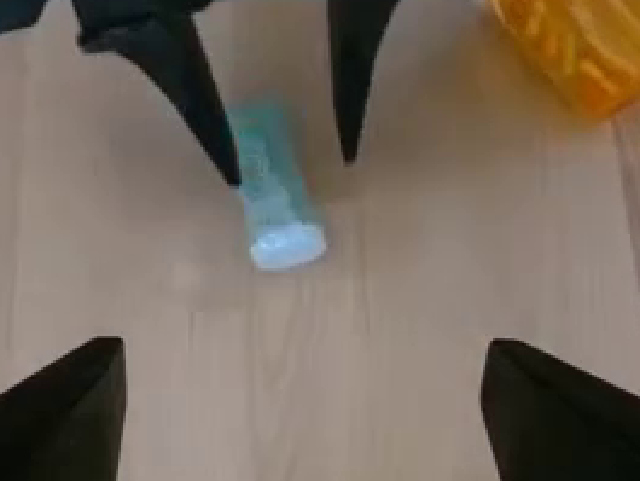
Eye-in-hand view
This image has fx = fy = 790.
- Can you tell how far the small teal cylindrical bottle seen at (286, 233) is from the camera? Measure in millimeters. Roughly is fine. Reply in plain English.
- The depth is 281 mm.
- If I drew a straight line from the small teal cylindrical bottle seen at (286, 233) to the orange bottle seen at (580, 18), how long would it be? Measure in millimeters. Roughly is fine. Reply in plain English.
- The distance is about 125 mm.
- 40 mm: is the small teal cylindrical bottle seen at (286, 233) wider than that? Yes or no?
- No
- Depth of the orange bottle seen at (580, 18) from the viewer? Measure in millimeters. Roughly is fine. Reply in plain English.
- It's about 267 mm away.
